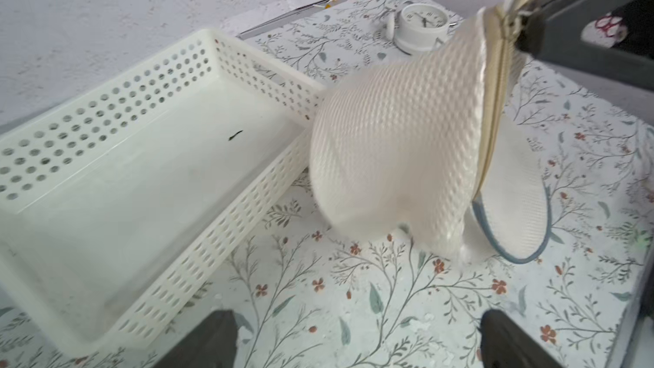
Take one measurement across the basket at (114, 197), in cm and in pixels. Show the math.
Physical span: about 26.1 cm
Opposite edges: (80, 97), (226, 256)
Span in the image = sqrt((226 - 80)^2 + (256 - 97)^2) = 216 px
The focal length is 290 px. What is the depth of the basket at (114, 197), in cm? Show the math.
Depth = focal length * physical span / span in the image = 290 * 26.1 / 216 = 35.0 cm
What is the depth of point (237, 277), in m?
0.323
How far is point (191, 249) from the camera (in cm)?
27.0
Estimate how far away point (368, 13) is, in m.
0.673
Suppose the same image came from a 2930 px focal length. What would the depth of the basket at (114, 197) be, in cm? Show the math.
Depth = focal length * physical span / span in the image = 2930 * 26.1 / 216 = 354.0 cm
